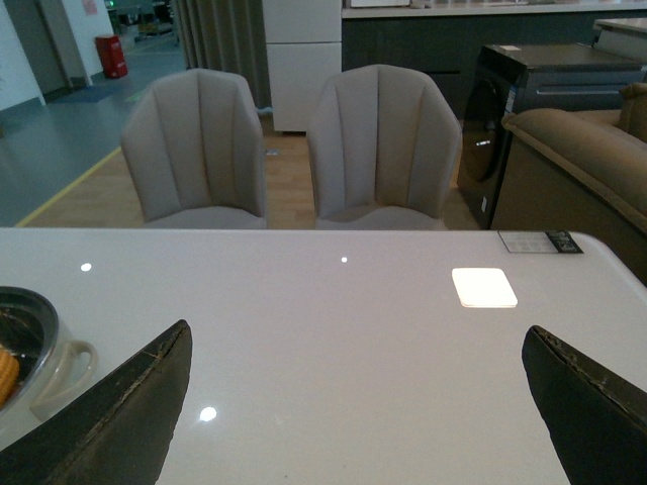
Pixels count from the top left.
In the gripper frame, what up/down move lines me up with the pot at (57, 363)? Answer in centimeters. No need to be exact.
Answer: Down: 21 cm.
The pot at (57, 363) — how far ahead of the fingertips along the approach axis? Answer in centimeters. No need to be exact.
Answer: ~19 cm.
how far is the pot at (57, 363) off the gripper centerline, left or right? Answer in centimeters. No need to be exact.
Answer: Left: 26 cm.
